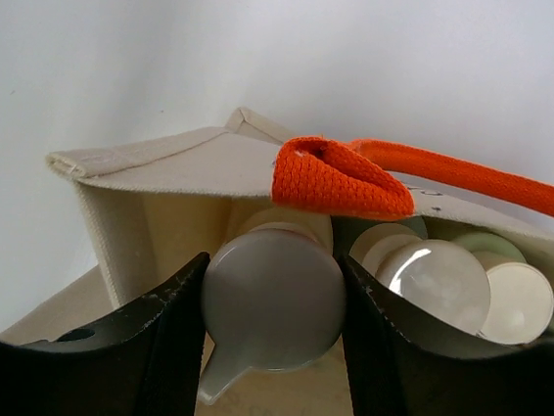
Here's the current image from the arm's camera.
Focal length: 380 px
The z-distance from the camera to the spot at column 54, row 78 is 14 inches.
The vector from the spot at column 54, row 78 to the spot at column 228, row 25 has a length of 7 inches.
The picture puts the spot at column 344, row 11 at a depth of 14 inches.
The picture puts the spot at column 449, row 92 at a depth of 14 inches.
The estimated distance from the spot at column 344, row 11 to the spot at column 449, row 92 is 5 inches.
